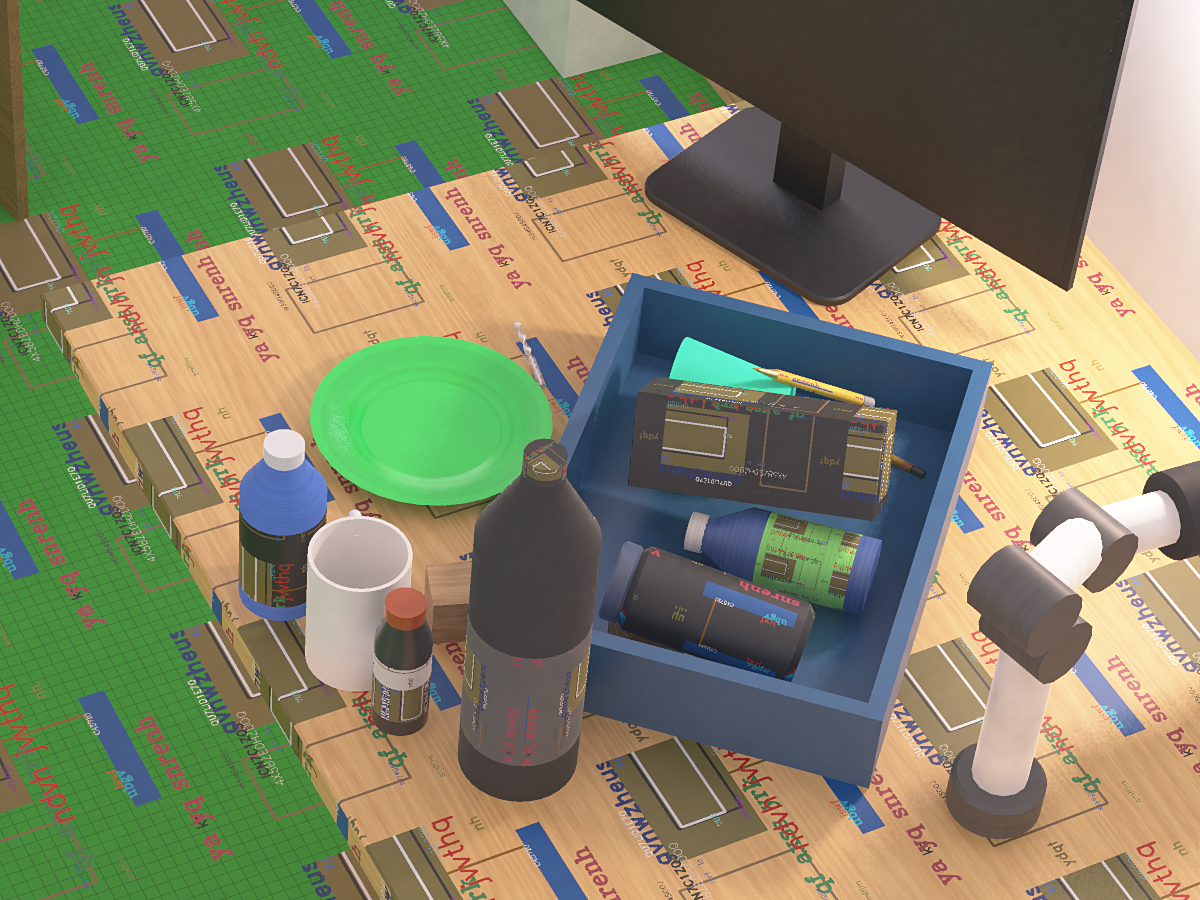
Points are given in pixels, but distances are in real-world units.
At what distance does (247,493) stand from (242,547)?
5.5cm

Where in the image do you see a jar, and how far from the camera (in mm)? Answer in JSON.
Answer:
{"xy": [706, 612], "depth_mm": 2558}

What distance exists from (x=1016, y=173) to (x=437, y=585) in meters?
0.592

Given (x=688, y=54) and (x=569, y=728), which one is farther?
(x=688, y=54)

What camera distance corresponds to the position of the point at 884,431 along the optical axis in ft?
8.640

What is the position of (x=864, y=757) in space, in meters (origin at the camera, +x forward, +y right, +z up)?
(2.546, 0.192, -0.223)

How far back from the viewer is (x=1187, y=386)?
9.526ft

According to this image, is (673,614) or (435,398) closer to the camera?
(673,614)

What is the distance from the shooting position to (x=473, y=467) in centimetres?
276.6

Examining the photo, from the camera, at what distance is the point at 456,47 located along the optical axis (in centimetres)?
415.9

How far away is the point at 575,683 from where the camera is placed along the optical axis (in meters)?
2.467

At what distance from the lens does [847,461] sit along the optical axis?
2640mm

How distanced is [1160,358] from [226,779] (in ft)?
3.282

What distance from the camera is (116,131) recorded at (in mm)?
4001

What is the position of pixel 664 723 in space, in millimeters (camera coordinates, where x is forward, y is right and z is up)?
(2583, 48, -202)

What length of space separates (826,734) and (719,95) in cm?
170.3

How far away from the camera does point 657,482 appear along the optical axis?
2.677 m

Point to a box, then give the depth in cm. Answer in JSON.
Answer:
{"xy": [762, 448], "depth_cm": 265.3}

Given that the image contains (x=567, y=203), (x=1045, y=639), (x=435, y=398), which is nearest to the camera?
(x=1045, y=639)
